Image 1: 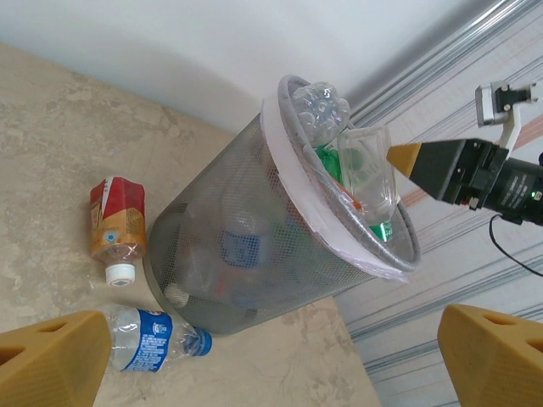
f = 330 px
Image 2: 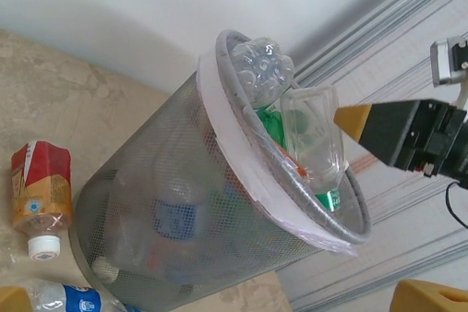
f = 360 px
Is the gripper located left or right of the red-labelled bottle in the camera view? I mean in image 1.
right
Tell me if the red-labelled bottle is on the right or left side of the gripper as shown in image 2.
left
